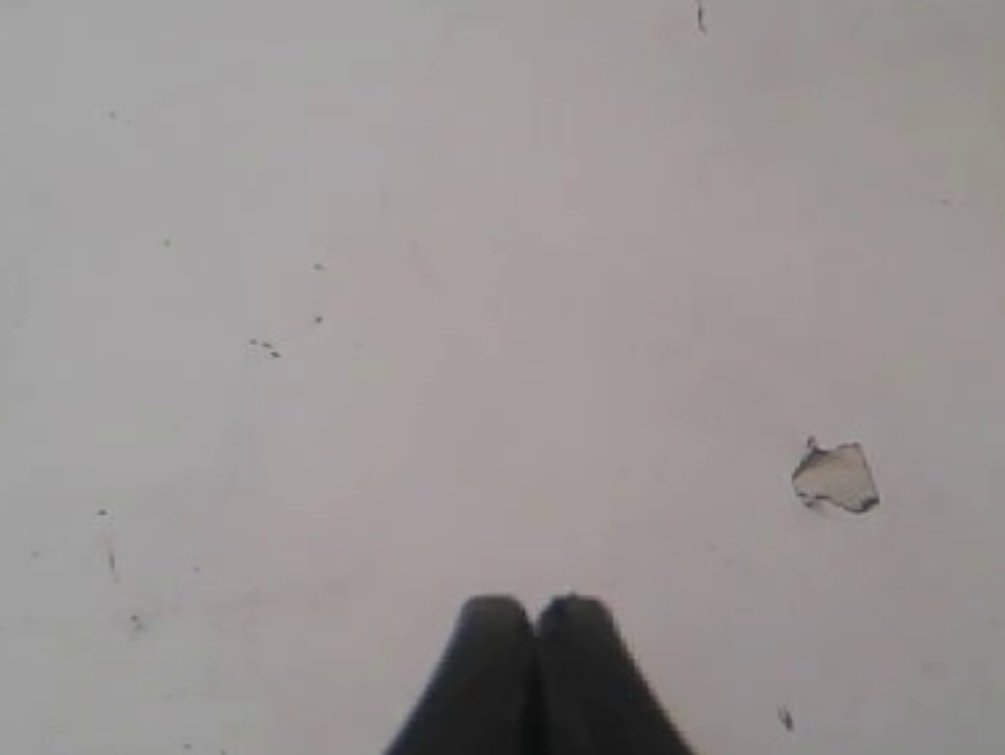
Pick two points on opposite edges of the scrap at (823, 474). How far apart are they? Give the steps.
Real span ≈ 1.9 cm
Edge pixels: (793, 471), (873, 480)
Span in the image = √((873 − 793)² + (480 − 471)²) = 81 px
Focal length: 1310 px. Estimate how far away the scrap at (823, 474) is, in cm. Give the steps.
Depth = focal length × real span ÷ span in the image = 1310 × 1.9 ÷ 81 = 30.7 cm
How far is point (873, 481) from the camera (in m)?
0.316
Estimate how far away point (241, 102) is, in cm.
39.2
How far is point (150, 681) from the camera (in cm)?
25.4
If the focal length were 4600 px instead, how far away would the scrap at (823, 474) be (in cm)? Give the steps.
Depth = focal length × real span ÷ span in the image = 4600 × 1.9 ÷ 81 = 107.9 cm
